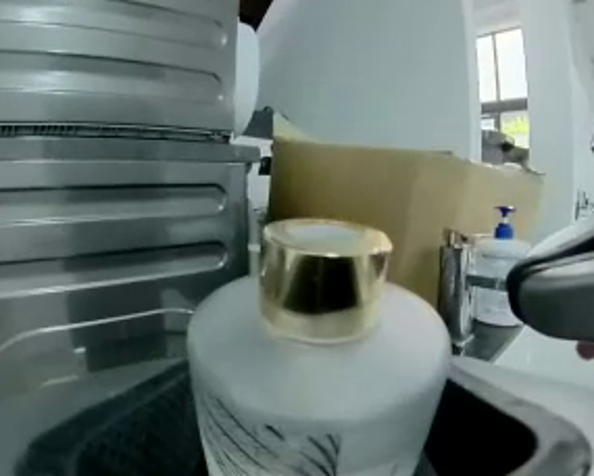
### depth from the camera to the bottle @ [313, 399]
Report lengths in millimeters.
About 65 millimeters.

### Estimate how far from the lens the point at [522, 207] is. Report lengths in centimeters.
The depth is 60.6 centimeters.

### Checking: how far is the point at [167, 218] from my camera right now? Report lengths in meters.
It's 0.447 meters away.

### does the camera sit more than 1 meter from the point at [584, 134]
yes

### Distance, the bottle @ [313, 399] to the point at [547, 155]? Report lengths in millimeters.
About 1827 millimeters.

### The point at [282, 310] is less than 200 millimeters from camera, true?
yes

